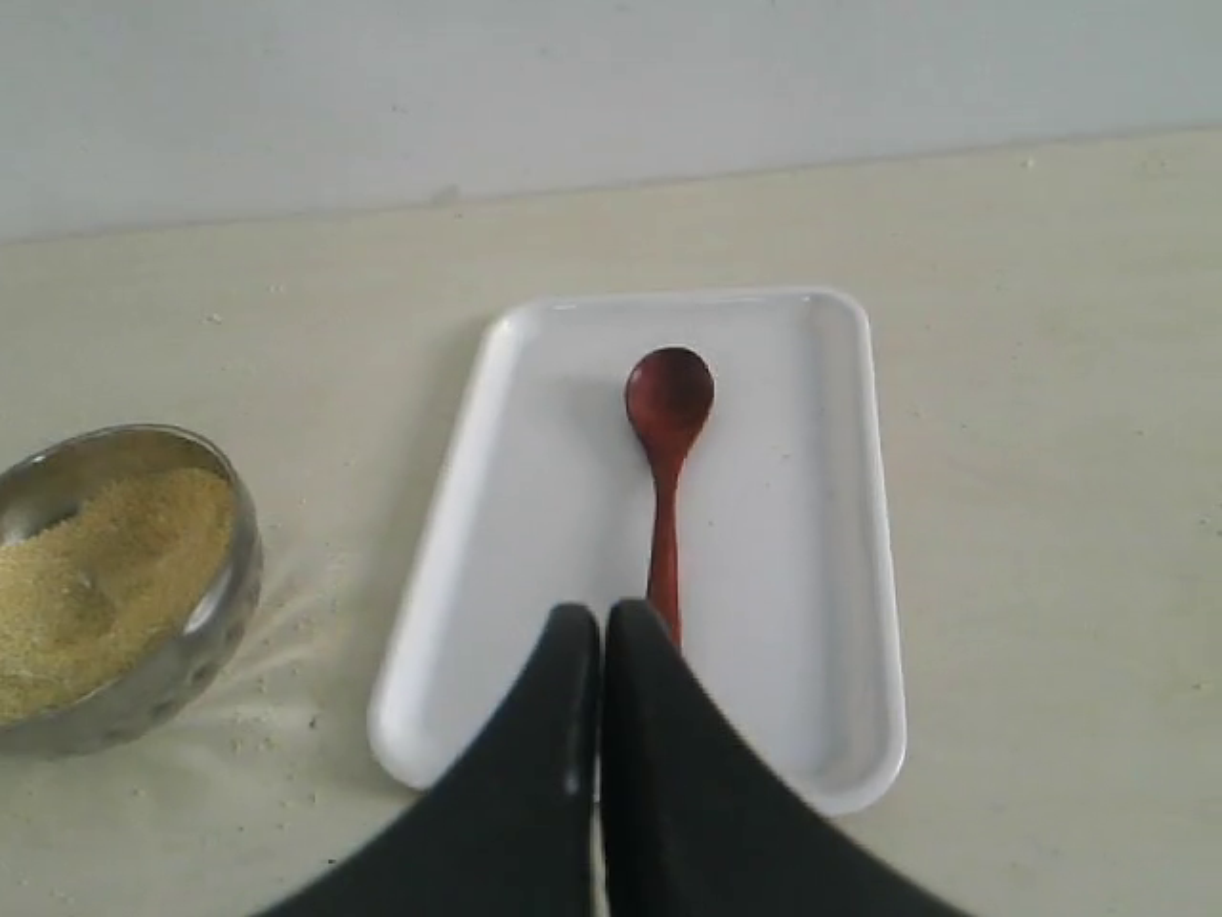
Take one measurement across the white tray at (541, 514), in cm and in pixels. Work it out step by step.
Actual size: about 19.8 cm
Edge pixels: (419, 551), (888, 551)
Size in the image = 888 - 419 = 469 px
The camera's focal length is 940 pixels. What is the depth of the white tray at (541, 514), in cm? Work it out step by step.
Depth = focal length * actual size / size in the image = 940 * 19.8 / 469 = 39.7 cm
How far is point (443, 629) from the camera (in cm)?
39.4
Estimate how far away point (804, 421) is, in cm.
44.0
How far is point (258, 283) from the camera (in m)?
0.592
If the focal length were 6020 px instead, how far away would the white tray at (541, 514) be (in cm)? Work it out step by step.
Depth = focal length * actual size / size in the image = 6020 * 19.8 / 469 = 254.1 cm
